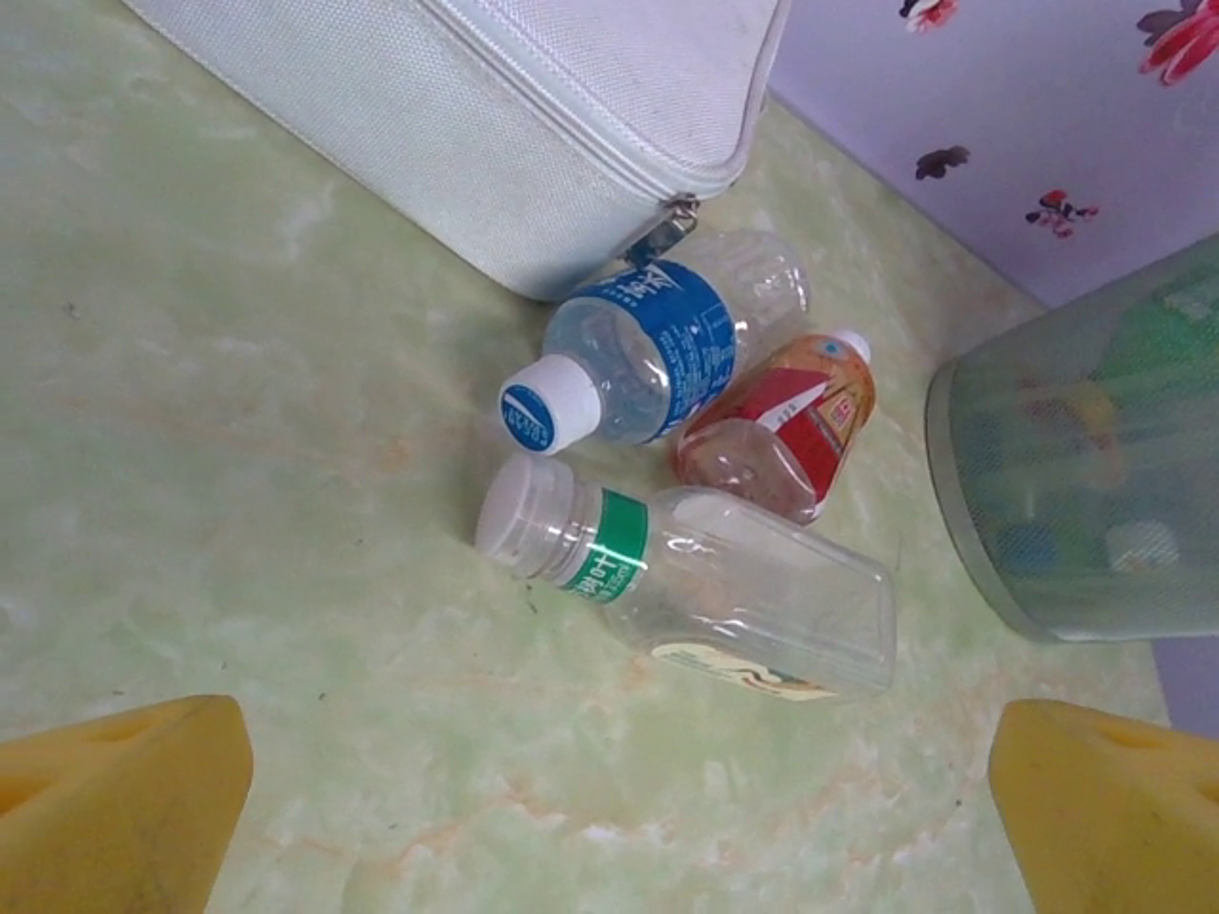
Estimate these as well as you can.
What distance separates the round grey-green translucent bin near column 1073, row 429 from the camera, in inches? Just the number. 16.3
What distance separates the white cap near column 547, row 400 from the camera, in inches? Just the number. 9.6
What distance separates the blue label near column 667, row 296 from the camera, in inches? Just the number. 10.7
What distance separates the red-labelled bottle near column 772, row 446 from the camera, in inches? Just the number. 11.6
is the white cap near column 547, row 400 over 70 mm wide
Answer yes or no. No
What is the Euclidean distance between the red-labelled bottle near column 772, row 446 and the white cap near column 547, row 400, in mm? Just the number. 100
